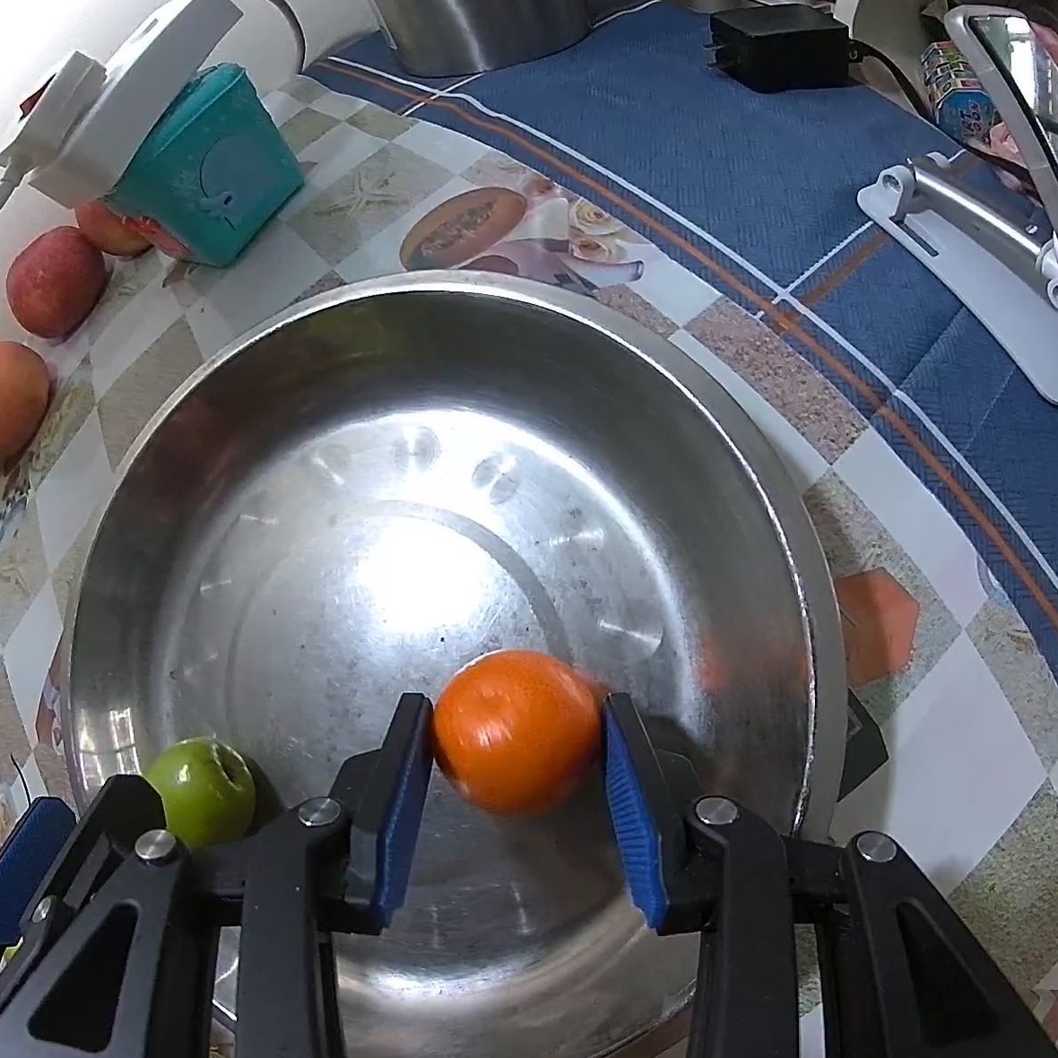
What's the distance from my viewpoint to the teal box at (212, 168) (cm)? 16.8 centimeters
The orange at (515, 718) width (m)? 0.034 meters
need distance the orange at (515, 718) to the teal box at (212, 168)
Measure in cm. 25.3 centimeters
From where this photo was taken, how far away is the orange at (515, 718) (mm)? 106 millimeters
